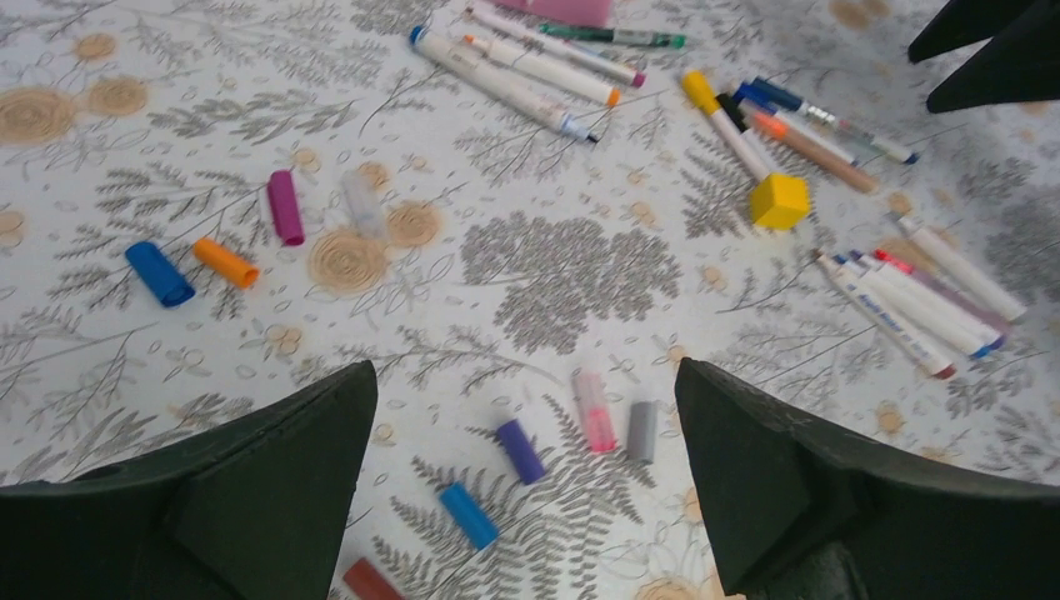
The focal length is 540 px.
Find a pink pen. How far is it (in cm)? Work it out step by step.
Location: (586, 380)
Opposite edges: (584, 370), (604, 451)
Size in pixels = √((604 − 584)² + (451 − 370)²) = 83 px
Physical size ≈ 4.3 cm
Depth = focal length × physical size ÷ size in pixels = 540 × 4.3 ÷ 83 = 28.0 cm
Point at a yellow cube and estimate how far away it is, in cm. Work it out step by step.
Location: (781, 193)
Opposite edges: (780, 174), (780, 229)
Size in pixels = 229 − 174 = 55 px
Physical size ≈ 3.5 cm
Depth = focal length × physical size ÷ size in pixels = 540 × 3.5 ÷ 55 = 34.4 cm
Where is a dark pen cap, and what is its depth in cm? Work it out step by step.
Location: (166, 284)
Opposite edges: (135, 243), (182, 303)
Size in pixels = √((182 − 135)² + (303 − 243)²) = 76 px
Physical size ≈ 3.5 cm
Depth = focal length × physical size ÷ size in pixels = 540 × 3.5 ÷ 76 = 24.9 cm
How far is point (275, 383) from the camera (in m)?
0.252
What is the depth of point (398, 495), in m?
0.244
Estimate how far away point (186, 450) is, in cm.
8.3
